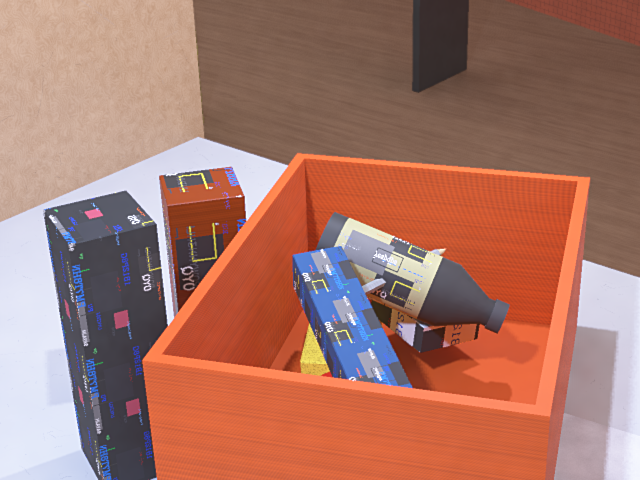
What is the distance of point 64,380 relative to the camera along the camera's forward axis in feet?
3.667

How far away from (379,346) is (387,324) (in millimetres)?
206

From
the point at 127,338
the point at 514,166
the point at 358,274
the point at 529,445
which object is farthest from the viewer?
the point at 514,166

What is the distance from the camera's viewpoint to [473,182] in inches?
44.28

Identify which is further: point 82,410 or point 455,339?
point 455,339

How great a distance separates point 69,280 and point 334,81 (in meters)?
3.504

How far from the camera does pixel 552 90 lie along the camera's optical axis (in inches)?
163.47

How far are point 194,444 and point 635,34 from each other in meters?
4.095

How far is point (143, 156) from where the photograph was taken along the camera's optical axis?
5.258 ft

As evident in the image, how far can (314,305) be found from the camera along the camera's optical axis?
95.2 cm

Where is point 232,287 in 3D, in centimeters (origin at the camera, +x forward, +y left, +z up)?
(98.5, 7.7, -4.2)

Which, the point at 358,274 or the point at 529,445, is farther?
the point at 358,274

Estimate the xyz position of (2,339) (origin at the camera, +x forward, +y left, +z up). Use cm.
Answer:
(119.0, 33.7, -10.6)

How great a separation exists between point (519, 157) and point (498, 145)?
0.117 meters

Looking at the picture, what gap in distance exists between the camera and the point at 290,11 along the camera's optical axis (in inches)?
204.14

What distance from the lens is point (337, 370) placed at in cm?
91.2

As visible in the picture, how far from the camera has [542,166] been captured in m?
3.546
